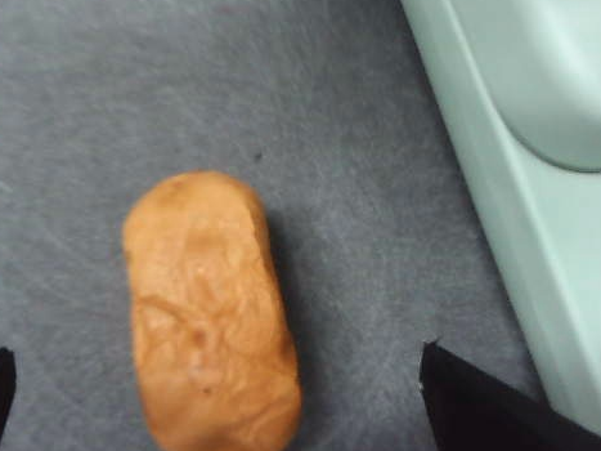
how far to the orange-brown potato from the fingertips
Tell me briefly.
About 1.9 inches straight-line.
